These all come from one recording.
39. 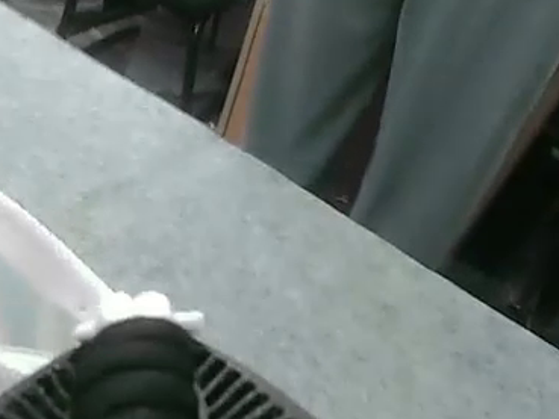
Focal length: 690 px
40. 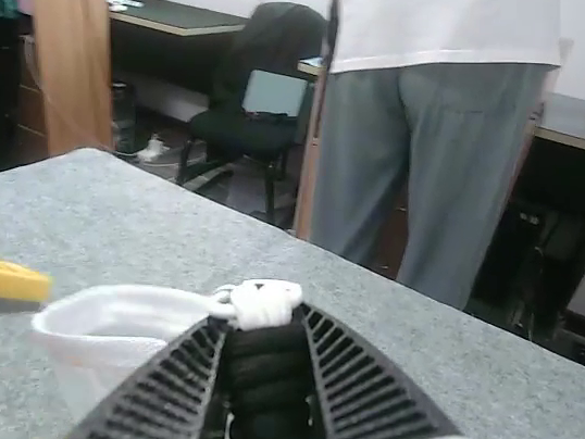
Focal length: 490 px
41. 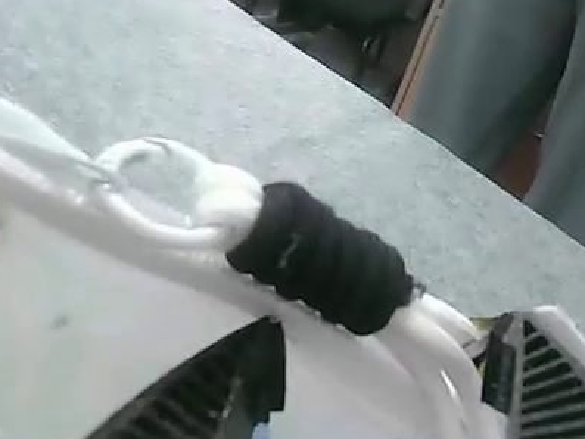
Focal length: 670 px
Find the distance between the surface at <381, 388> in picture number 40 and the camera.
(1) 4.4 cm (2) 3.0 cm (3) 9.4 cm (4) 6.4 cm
3
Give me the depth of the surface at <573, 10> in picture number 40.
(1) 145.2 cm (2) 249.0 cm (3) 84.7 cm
1
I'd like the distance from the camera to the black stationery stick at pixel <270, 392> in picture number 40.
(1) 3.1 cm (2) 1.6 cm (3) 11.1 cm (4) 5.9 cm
3
